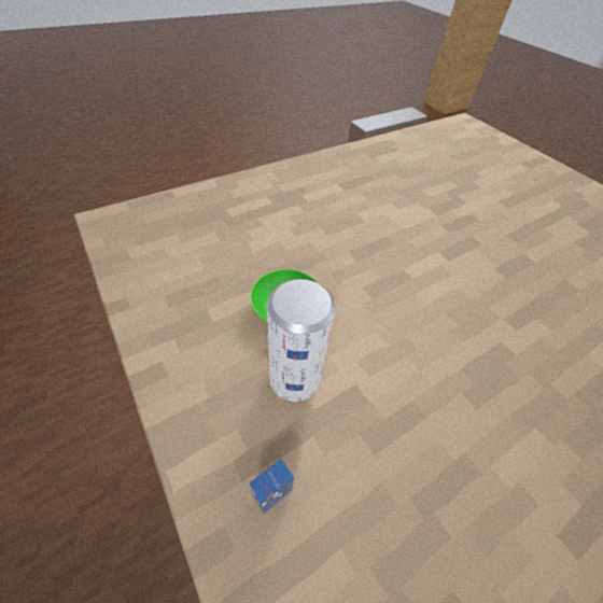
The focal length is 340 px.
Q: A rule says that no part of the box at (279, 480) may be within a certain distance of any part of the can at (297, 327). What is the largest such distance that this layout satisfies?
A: 66 mm
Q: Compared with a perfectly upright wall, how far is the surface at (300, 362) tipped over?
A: 0 degrees
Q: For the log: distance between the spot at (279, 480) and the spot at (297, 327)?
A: 118 mm
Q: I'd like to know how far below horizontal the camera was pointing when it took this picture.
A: 51 degrees
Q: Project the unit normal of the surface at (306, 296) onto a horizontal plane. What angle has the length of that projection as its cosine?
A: 90 degrees
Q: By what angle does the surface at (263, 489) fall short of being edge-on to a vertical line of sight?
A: 90 degrees
